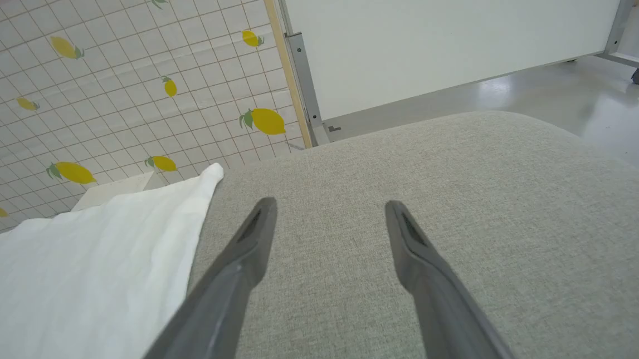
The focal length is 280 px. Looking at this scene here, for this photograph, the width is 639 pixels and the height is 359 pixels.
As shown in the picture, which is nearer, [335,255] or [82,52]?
[335,255]

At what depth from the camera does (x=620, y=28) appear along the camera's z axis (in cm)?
86.6

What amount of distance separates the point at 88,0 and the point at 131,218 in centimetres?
59.7

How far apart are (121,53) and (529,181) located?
2.648 feet

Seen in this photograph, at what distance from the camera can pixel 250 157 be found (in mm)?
826

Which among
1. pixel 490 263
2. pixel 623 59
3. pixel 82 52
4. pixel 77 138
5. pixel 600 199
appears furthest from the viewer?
pixel 623 59

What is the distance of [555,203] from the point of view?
19.1 cm

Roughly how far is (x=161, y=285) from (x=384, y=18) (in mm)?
900

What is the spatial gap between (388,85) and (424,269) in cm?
96.2

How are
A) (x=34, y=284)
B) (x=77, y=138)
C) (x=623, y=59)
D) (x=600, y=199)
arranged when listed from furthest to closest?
(x=623, y=59), (x=77, y=138), (x=34, y=284), (x=600, y=199)

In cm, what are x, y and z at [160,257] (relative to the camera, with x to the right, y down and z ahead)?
(-12.2, 6.0, 21.0)

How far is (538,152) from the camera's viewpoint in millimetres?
240

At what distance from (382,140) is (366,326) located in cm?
20.7

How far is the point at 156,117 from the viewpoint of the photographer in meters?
0.728

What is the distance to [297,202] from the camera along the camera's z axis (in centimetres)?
23.7

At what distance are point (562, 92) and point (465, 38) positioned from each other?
39.4cm

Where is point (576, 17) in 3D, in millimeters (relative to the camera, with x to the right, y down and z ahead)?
(868, -549, 879)

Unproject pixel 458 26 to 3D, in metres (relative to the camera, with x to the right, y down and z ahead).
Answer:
(0.443, -0.487, 0.863)

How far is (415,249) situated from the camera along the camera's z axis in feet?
0.280

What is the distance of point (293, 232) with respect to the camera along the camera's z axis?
0.677 feet

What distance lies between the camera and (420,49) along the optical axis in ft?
2.921
